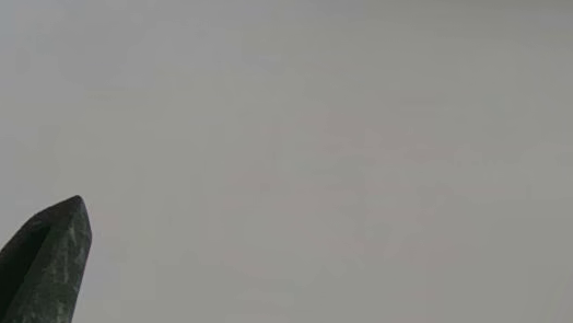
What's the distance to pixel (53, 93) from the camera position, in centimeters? 31.6
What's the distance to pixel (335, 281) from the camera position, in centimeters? 23.3
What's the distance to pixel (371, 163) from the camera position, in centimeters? 28.4
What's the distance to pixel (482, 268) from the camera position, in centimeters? 24.0
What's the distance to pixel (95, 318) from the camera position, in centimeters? 21.9
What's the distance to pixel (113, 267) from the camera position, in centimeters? 23.6
